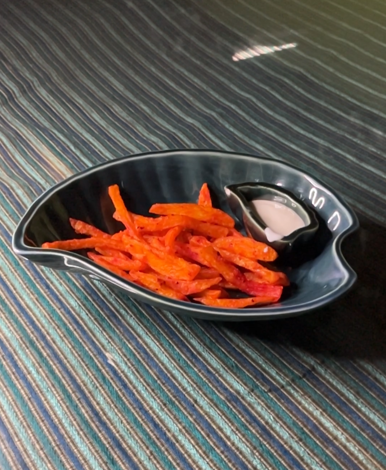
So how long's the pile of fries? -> 15.6 centimetres or so.
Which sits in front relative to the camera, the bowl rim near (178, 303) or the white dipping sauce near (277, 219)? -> Should be the bowl rim.
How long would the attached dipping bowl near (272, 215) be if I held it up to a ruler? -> I make the attached dipping bowl near (272, 215) about 6.7 centimetres.
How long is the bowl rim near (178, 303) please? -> Around 20.2 centimetres long.
